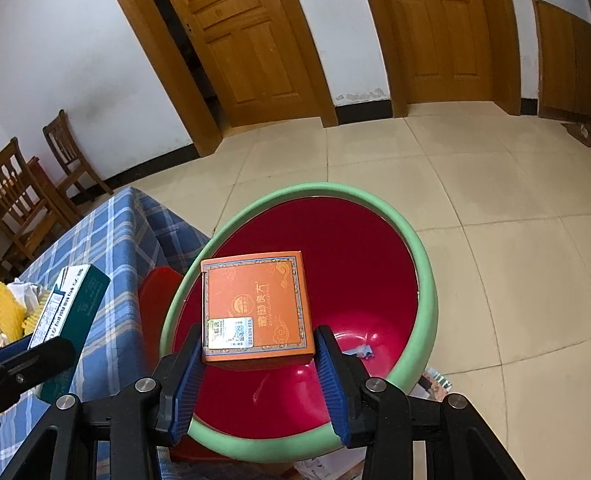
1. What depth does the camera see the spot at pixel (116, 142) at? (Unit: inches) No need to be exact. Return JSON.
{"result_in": 71}
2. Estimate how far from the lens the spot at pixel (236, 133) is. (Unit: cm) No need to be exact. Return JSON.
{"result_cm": 204}
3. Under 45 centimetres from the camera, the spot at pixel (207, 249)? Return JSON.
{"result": true}
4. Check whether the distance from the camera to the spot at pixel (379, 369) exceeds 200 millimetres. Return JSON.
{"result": true}
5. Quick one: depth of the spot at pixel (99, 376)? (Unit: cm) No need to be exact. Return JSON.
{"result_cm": 17}
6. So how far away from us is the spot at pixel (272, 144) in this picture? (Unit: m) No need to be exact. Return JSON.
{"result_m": 1.69}
